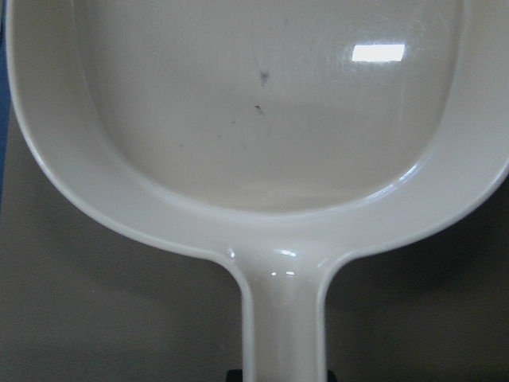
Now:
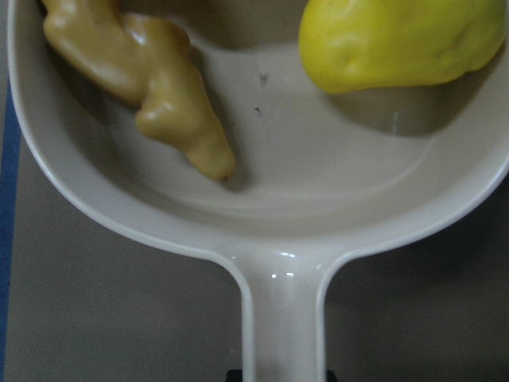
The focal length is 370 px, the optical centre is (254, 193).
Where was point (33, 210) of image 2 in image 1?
[20, 198]
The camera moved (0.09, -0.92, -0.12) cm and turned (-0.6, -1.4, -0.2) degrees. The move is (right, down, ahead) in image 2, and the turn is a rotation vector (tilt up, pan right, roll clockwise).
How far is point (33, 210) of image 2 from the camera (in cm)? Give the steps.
In image 1: (20, 198)
Lens distortion: small
Without the rotation = (20, 198) rotated by (0.6, 1.4, 0.2) degrees = (32, 193)
Disparity in y = 193 − 210 = -17 px
Pixels from centre = 193 − 193 = 0 px
Depth = (focal length × move down − pixels from centre × move ahead) ÷ disparity = (370 × (-0.92) − 0 × (-0.12)) ÷ (-17) = (-340.4 − 0) ÷ (-17) = -340.4 ÷ (-17) = 20.0 cm
